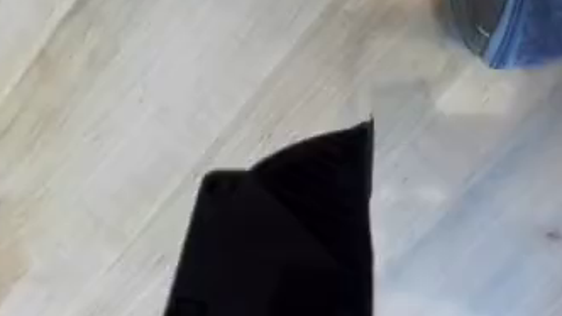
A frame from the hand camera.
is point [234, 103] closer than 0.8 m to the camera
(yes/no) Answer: yes
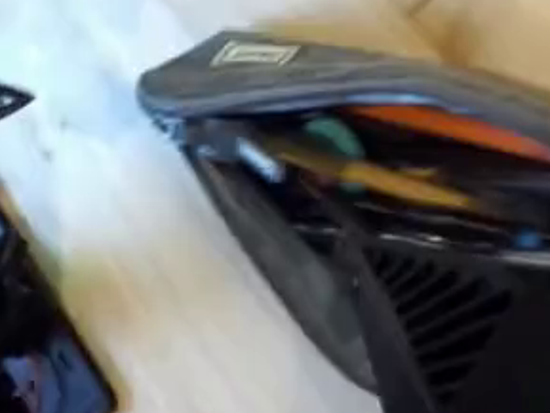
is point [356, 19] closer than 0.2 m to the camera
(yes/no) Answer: no
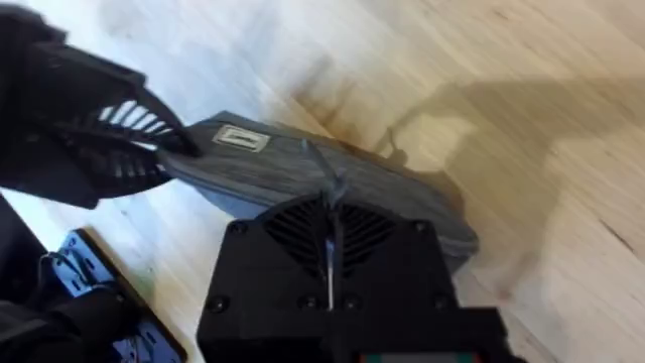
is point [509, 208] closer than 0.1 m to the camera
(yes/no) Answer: no
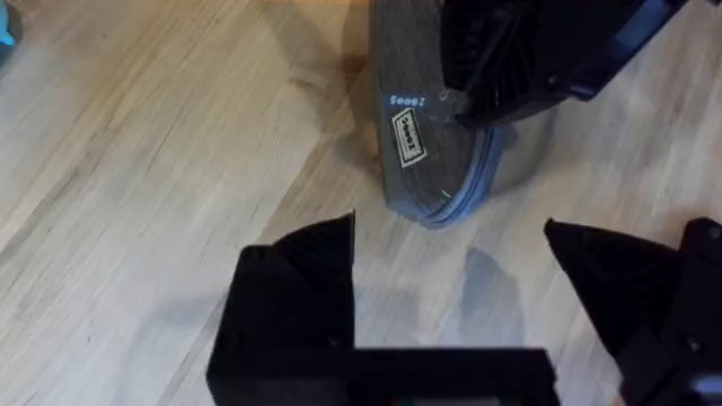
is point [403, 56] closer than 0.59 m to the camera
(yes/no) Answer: yes
